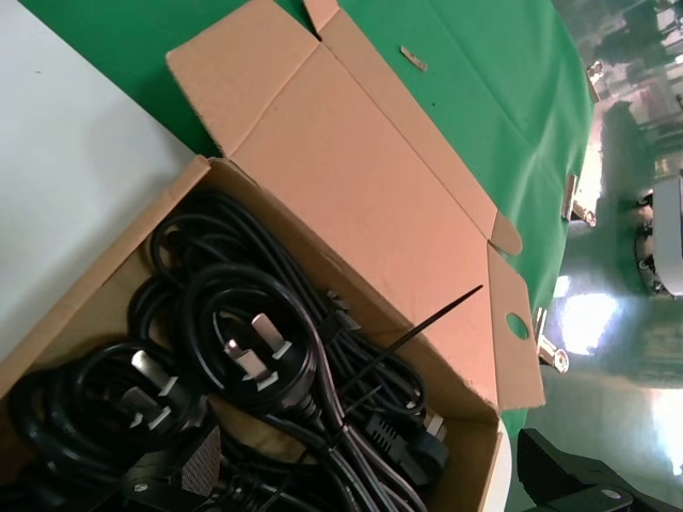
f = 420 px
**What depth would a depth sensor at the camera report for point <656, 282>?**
3.07 metres

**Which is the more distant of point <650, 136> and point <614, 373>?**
Point <650, 136>

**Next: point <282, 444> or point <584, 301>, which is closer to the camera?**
Point <282, 444>

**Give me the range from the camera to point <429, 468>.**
0.25 metres

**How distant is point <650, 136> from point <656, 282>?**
1.57 metres

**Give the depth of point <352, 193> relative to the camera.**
0.25 metres

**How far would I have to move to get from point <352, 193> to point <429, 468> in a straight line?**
0.17 metres

